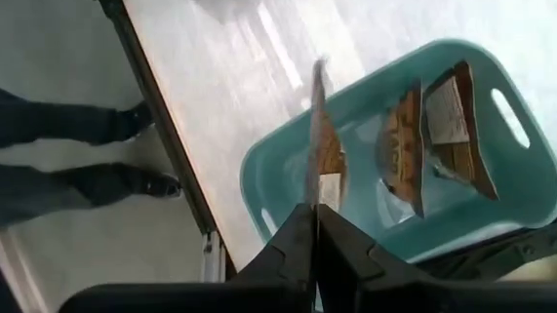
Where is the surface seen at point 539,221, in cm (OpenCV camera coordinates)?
(17.7, 4.4, 20.8)

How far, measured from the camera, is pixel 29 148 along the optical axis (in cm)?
149.8

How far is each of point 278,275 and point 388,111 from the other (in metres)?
0.268

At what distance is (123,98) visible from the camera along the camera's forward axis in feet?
4.415

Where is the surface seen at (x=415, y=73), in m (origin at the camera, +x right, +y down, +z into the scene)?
(0.110, -0.067, 0.254)

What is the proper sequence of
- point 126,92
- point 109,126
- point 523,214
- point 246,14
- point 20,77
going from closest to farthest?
1. point 523,214
2. point 246,14
3. point 109,126
4. point 126,92
5. point 20,77

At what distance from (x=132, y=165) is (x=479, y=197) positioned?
134.8 cm

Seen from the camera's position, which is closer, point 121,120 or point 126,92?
point 121,120

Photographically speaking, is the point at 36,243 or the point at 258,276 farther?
the point at 36,243

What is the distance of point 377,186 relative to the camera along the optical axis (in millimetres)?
305

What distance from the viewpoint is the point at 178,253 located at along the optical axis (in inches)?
52.85

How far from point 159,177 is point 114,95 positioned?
407 mm

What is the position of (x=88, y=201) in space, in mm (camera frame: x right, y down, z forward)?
(-616, 146, 1028)

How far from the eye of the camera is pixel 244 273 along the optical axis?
0.061m

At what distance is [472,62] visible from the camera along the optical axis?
222mm

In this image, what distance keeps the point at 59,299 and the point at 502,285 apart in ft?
6.432

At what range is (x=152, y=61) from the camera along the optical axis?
0.364m

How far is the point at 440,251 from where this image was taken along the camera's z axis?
0.249 metres

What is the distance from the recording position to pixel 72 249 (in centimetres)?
148.7

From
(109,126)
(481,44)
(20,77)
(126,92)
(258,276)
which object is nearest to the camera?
(258,276)

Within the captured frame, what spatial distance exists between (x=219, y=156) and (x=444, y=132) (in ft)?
0.730

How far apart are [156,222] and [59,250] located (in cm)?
56.7
